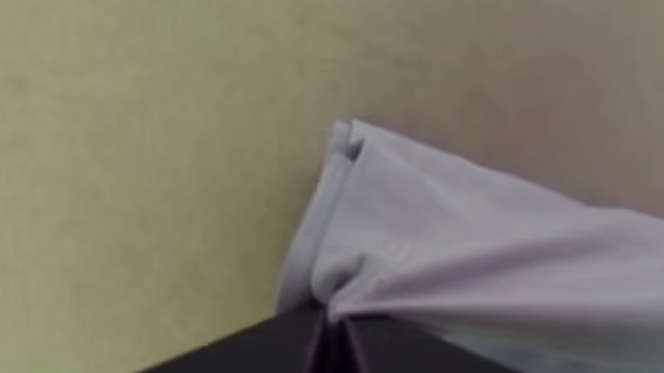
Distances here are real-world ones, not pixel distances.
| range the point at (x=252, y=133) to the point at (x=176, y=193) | 34 millimetres. |
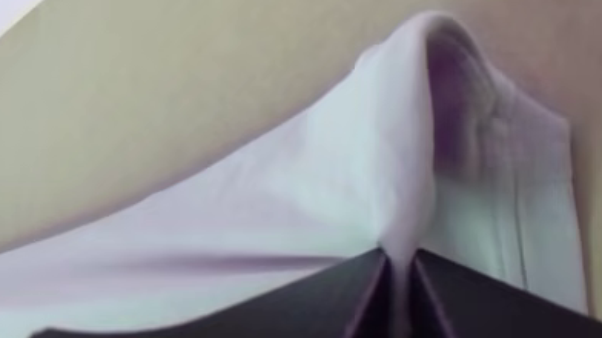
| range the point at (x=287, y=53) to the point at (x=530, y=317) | 178 millimetres. |
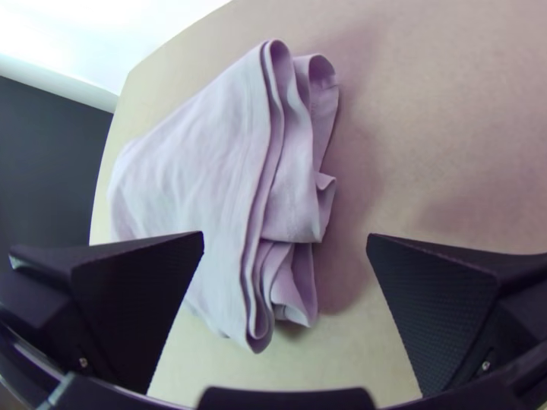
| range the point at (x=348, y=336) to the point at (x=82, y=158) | 1779 millimetres. |
